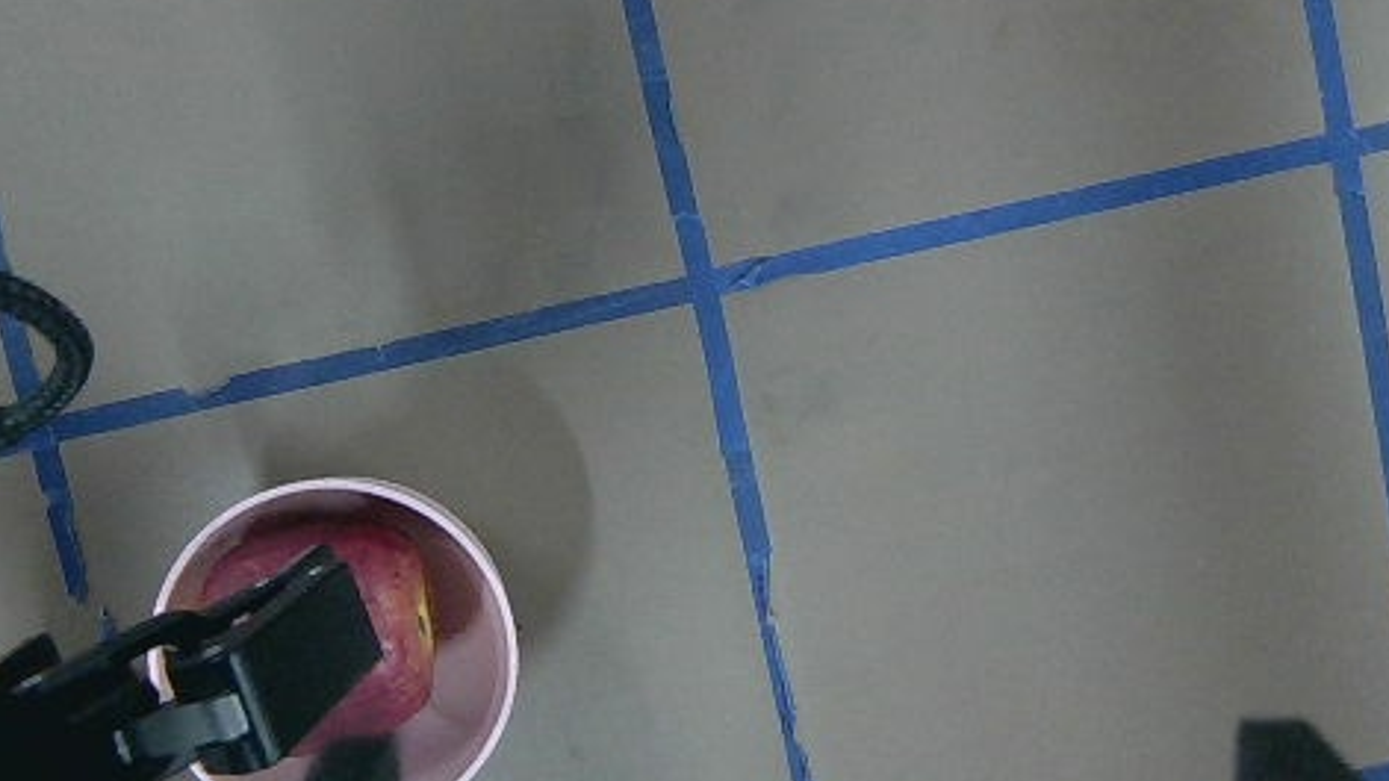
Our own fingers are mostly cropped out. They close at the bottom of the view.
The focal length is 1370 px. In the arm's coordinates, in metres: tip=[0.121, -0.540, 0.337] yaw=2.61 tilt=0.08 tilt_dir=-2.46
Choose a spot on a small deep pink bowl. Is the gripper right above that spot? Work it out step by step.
Small deep pink bowl: pixel (449, 741)
Going straight down, the gripper lands at: (725, 401)
Error right in the picture ≈ -0.098 m
Error up in the picture ≈ -0.111 m
Picture right, in the arm's axes = (cos(yaw), sin(yaw)) = (cos(2.61), sin(2.61)) = (-0.862, 0.507)
Picture up, in the arm's axes = (-sin(yaw), cos(yaw)) = (-0.507, -0.862)
Move = error right * picture right + error up * picture up = -0.098 * (-0.862, 0.507) + (-0.111) * (-0.507, -0.862) = (0.141, 0.046) m
Target = tip + move = (0.121, -0.540) + (0.141, 0.046) = (0.262, -0.494) m
Distance to move = sqrt(0.141^2 + 0.046^2) = 0.148 m
Lined up (within 0.02 m)? 0.148 >= 0.02, so no
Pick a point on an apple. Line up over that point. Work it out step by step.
Apple: pixel (384, 558)
Going straight down, the gripper lands at: (725, 401)
Error right in the picture ≈ -0.114 m
Error up in the picture ≈ -0.043 m
Picture right, in the arm's axes = (cos(yaw), sin(yaw)) = (cos(2.61), sin(2.61)) = (-0.862, 0.507)
Picture up, in the arm's axes = (-sin(yaw), cos(yaw)) = (-0.507, -0.862)
Move = error right * picture right + error up * picture up = -0.114 * (-0.862, 0.507) + (-0.043) * (-0.507, -0.862) = (0.120, -0.021) m
Target = tip + move = (0.121, -0.540) + (0.120, -0.021) = (0.241, -0.561) m
Distance to move = sqrt(0.120^2 + (-0.021)^2) = 0.122 m
Lined up before moving (within 0.02 m)? 0.122 >= 0.02, so no
